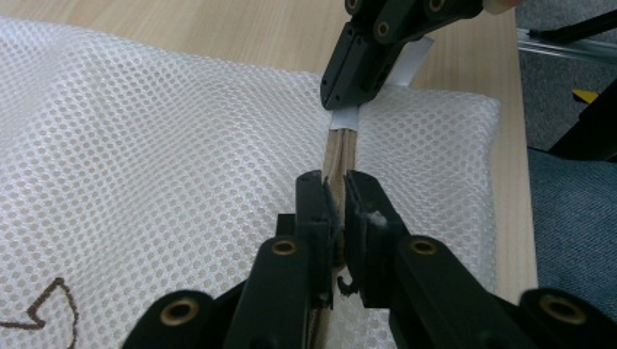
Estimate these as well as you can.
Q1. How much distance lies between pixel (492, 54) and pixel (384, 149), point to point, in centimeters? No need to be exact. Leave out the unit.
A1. 10

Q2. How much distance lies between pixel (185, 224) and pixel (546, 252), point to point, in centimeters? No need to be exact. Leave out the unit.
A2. 18

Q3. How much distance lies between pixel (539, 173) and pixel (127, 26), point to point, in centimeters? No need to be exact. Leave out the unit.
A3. 26

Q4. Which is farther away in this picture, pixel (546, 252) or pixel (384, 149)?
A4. pixel (546, 252)

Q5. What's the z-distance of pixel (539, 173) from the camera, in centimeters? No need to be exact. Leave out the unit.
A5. 19

